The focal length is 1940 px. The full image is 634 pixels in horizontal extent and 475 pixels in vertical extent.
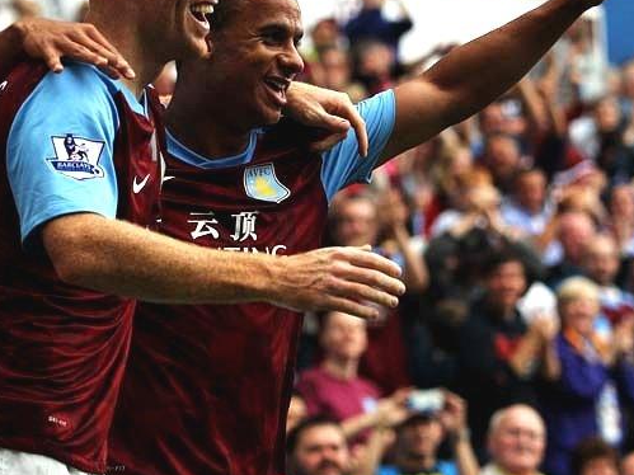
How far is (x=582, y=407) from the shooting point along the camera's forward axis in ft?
34.6

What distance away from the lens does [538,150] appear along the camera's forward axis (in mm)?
14413

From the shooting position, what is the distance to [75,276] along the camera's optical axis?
4131 millimetres

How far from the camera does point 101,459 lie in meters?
4.64

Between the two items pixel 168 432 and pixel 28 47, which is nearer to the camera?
pixel 28 47

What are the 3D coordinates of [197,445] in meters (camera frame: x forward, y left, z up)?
(5.32, 0.33, -0.57)

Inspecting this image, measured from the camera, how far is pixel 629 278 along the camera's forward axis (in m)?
12.9

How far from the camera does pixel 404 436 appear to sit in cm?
950

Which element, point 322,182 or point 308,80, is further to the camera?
point 308,80

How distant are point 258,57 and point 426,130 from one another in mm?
586

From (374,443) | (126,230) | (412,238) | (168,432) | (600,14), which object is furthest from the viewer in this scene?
(600,14)

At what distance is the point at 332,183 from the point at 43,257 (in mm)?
1437

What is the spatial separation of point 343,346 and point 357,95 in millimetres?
3243

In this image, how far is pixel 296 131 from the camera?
5589 mm

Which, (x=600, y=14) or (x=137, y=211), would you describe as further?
(x=600, y=14)

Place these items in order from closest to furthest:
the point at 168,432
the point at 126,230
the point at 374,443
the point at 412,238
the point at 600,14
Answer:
the point at 126,230
the point at 168,432
the point at 374,443
the point at 412,238
the point at 600,14

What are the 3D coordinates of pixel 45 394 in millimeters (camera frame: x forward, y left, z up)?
(4460, 624, -360)

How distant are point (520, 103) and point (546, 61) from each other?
6.66 feet

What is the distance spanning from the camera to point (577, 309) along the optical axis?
35.6ft

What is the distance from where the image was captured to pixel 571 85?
16824mm

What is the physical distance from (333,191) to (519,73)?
2.10 feet

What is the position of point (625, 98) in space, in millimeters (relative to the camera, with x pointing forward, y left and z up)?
(16358, -2607, 1175)

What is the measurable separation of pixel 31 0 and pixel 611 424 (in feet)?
16.0
